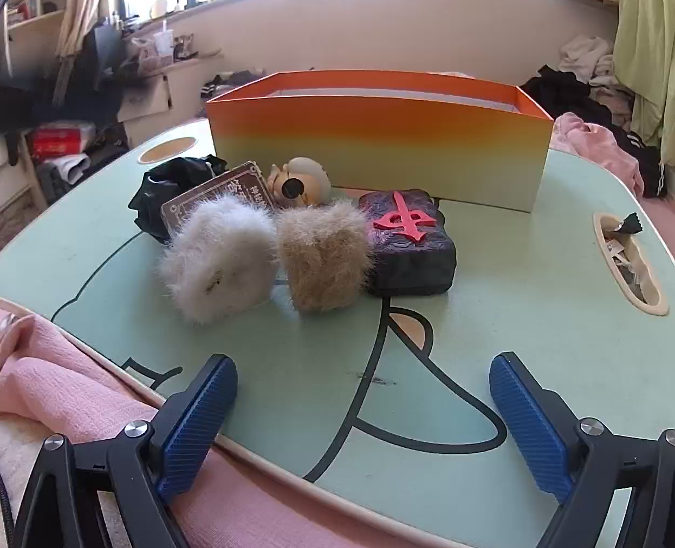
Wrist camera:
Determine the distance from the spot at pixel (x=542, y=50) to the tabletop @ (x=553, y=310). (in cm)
132.0 cm
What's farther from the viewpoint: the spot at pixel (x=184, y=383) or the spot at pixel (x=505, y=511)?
the spot at pixel (x=184, y=383)
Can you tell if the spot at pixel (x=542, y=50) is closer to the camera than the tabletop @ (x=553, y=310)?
no
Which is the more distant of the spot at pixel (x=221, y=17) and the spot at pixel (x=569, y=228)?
the spot at pixel (x=221, y=17)
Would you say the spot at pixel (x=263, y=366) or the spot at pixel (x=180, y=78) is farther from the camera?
the spot at pixel (x=180, y=78)
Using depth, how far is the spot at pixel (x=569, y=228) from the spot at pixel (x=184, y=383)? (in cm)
24.0 cm
